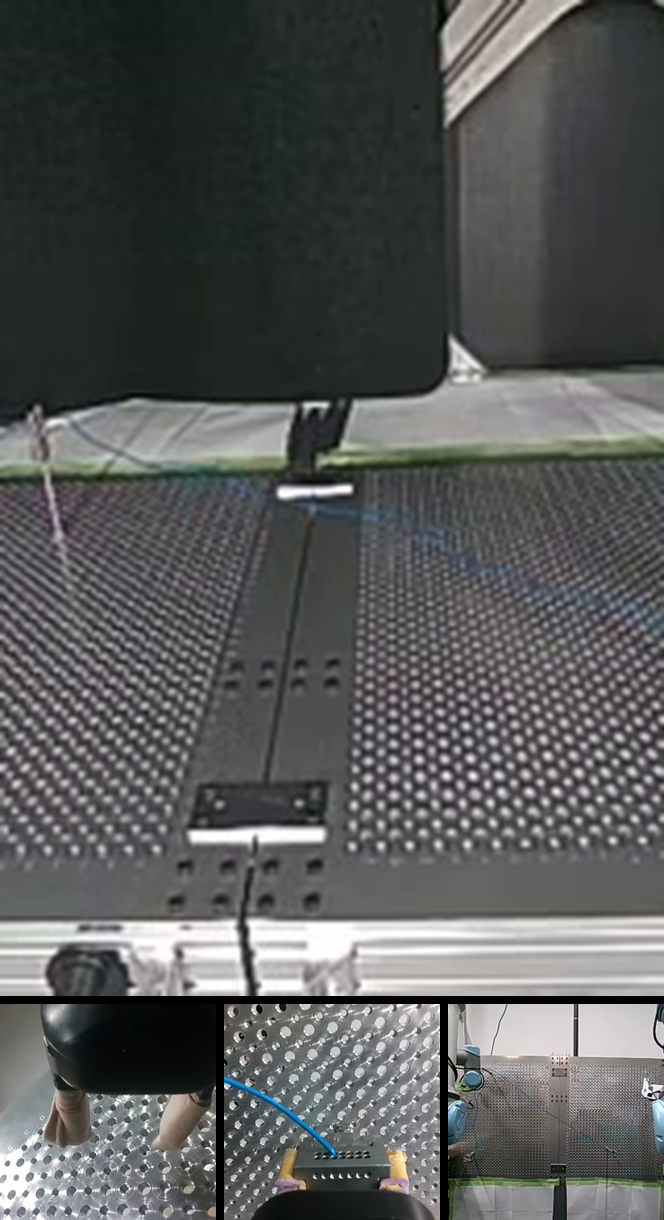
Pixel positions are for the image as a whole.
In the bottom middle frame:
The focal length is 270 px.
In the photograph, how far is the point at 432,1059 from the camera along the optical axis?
0.24 meters

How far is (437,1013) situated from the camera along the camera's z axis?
0.736 ft

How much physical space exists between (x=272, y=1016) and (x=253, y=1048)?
0.03 metres

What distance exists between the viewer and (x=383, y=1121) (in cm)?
26.0

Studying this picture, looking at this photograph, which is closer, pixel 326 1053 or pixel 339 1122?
pixel 326 1053

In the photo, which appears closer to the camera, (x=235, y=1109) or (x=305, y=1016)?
(x=305, y=1016)

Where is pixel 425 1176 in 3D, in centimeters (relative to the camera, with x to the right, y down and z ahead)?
(9.9, 6.8, 28.4)

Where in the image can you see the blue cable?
(239, 1086)

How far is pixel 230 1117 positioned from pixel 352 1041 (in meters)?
0.14

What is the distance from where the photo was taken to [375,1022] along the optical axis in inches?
8.99

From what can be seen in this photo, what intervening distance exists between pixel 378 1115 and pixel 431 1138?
5.9cm

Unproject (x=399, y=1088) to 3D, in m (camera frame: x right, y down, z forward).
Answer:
(0.062, -0.022, 0.248)

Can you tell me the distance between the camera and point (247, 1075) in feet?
0.82

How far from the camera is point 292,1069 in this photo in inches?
9.66

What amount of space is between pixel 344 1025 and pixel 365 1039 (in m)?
0.02

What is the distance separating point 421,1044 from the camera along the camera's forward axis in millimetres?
233

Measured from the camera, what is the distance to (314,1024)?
0.23 meters

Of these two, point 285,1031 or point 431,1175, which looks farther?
point 431,1175

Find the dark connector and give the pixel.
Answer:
(342, 1159)
